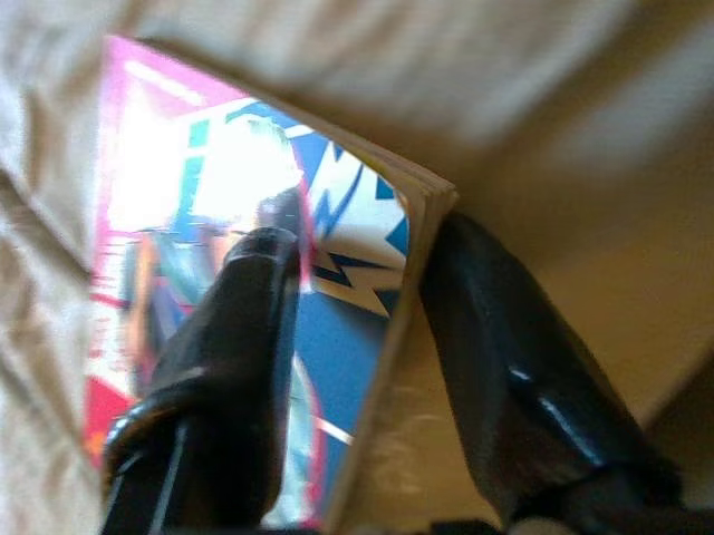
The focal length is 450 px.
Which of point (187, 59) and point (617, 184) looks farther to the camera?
point (187, 59)

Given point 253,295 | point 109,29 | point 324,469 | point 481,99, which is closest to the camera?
point 253,295

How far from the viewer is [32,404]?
265 mm

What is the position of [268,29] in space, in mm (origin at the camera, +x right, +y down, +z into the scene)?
(-22, -60, 115)

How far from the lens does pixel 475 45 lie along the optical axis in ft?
0.285

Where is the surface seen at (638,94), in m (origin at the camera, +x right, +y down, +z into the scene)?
(0.051, -0.030, 0.080)

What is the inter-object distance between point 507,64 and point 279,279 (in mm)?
59

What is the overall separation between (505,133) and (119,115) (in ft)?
0.421

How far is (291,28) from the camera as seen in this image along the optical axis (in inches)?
4.35

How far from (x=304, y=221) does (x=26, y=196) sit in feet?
0.689

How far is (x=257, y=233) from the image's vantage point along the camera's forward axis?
93 mm

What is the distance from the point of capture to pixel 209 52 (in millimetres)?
128

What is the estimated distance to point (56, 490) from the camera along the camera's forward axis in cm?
26.1

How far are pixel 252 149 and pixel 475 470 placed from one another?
93mm

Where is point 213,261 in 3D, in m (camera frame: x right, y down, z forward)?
(-0.041, 0.000, 0.130)

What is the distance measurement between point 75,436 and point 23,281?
92 millimetres

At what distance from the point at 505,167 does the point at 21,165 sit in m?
0.255

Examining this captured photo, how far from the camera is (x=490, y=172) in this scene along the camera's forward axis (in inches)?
3.58

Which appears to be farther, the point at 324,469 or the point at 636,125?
the point at 324,469

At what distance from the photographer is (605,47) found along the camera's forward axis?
0.078 metres

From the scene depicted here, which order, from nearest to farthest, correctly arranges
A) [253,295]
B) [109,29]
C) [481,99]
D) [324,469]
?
[253,295], [481,99], [324,469], [109,29]

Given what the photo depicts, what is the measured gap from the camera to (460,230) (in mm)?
90
